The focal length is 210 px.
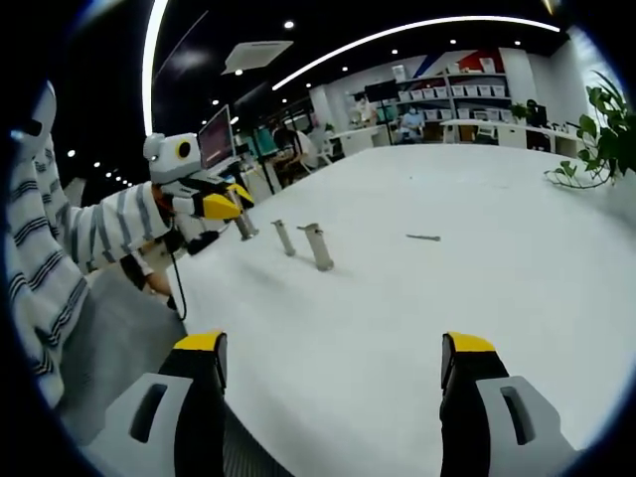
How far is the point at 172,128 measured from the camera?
3.325 metres

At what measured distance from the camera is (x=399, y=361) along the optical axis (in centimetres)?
15.2

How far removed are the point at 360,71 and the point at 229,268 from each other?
19.927ft

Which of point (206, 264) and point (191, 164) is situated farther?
point (206, 264)

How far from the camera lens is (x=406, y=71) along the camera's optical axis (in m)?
3.634

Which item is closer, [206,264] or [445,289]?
[445,289]

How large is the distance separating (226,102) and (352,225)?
5.270 meters

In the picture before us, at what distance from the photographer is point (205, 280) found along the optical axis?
0.365 meters

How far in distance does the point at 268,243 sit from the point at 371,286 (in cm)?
25.1

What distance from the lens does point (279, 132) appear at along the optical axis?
6.829ft

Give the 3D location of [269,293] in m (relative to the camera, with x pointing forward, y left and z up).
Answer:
(0.281, 0.081, -0.070)

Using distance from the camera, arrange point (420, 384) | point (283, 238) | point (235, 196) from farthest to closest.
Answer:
point (283, 238)
point (235, 196)
point (420, 384)

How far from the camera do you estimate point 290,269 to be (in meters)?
0.318

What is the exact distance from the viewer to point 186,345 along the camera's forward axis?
10.5cm

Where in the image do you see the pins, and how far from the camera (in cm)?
[319, 246], 27.4 cm

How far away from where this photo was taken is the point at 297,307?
244mm

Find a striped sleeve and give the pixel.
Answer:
[69, 248]

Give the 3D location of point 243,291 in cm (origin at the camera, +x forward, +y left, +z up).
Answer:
(30.2, 12.9, -7.4)

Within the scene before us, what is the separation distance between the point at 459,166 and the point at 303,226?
1.626 ft
